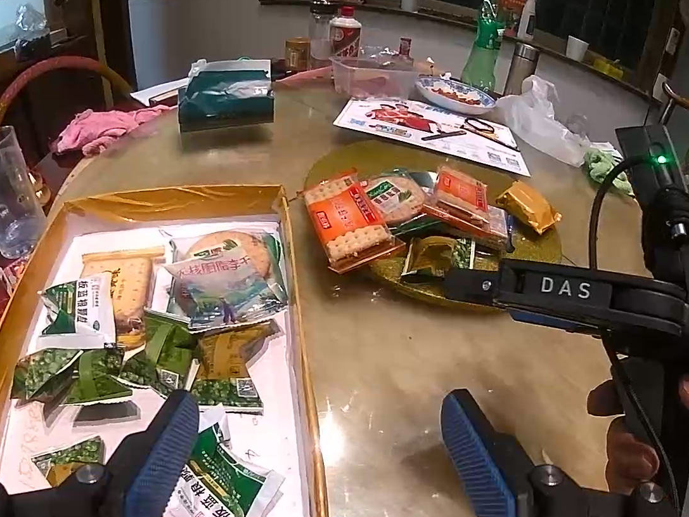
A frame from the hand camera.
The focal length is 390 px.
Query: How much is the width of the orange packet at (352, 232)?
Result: The physical width of the orange packet at (352, 232) comes out to 5.8 cm.
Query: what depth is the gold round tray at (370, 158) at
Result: The gold round tray at (370, 158) is at a depth of 50.0 cm.
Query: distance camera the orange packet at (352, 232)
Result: The range from the camera to the orange packet at (352, 232) is 33.4 cm.
